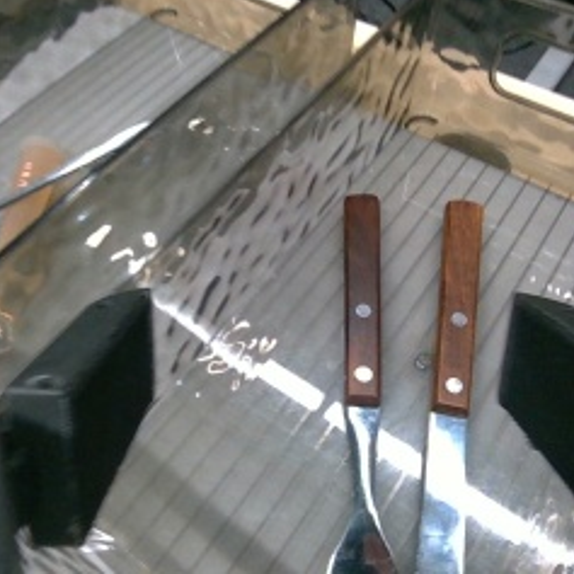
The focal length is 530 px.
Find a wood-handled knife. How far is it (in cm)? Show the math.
Position in the image: (442, 526)
Edges: (431, 386), (470, 388)
Size in pixels = √((470 - 431)² + (388 - 386)²) = 39 px
Real size ≈ 1.4 cm
Distance = focal length × real size / size in pixels = 530 × 1.4 / 39 = 19.0 cm
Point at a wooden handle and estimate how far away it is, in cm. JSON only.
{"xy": [359, 204], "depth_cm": 23.5}
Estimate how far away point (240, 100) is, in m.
0.210
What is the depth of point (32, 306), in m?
0.175
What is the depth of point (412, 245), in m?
0.239
